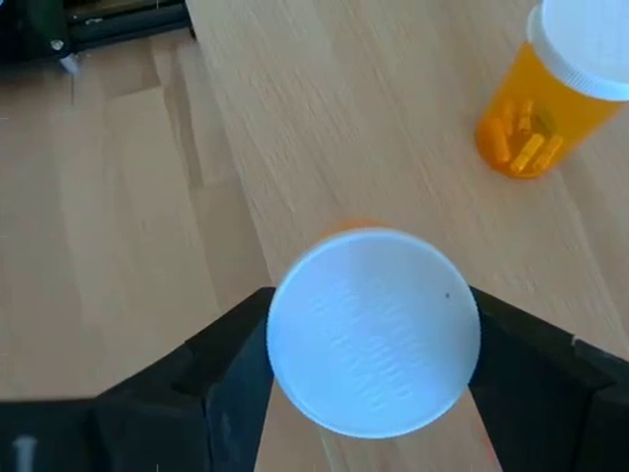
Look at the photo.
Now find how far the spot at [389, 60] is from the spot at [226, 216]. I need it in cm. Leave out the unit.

17.7

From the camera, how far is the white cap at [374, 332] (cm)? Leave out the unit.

8.9

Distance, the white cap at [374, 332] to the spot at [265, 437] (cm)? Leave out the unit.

21.5

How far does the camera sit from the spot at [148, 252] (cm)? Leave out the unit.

31.7

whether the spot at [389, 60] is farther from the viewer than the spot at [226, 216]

no

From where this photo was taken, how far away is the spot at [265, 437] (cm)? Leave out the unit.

27.1

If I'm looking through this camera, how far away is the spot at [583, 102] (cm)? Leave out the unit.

13.6

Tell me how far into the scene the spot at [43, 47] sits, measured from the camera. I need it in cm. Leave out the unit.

35.0

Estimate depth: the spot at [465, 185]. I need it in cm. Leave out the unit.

17.8

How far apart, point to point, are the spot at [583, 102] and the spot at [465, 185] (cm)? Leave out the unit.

5.4

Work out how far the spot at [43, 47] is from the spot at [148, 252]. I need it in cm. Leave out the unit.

19.7

